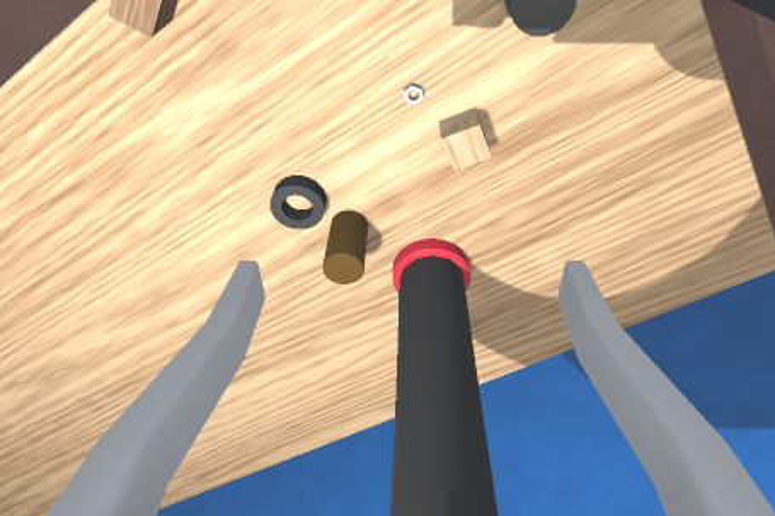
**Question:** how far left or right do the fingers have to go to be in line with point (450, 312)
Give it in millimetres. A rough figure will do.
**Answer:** right: 38

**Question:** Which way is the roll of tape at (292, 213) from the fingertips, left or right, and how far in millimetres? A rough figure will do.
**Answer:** left: 125

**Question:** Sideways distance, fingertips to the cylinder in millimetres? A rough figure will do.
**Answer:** left: 63

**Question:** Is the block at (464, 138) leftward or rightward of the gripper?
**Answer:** right

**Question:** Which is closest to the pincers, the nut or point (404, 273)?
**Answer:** nut

